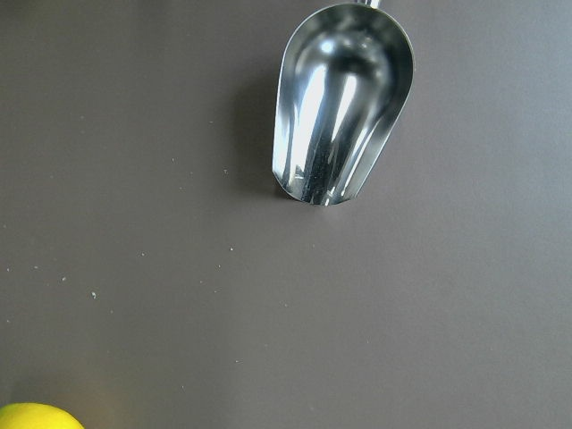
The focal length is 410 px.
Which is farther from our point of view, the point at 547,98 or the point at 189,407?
the point at 547,98

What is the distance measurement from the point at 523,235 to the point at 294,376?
8.50 inches

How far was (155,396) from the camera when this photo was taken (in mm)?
323

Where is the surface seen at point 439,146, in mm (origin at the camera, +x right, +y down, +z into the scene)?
(125, -55, 340)

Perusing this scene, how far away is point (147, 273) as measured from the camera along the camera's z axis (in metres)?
0.33

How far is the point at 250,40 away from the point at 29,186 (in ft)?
0.72

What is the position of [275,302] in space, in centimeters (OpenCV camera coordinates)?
(-0.9, 7.1, 32.9)

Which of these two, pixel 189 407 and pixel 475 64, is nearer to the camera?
pixel 189 407

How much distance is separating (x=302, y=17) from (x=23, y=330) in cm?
34.2

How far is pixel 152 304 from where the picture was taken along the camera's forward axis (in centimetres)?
32.9

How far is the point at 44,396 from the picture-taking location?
1.057 feet

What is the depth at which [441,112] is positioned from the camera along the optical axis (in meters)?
0.34

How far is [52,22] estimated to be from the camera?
1.144 ft

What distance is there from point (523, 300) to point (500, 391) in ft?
0.24

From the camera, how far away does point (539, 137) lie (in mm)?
341

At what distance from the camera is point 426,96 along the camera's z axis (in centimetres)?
34.4

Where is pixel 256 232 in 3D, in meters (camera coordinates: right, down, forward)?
(-0.025, 0.016, 0.334)

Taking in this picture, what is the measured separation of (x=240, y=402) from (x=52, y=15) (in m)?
0.36

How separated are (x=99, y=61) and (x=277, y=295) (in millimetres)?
245

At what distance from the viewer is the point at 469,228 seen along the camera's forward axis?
13.18 inches
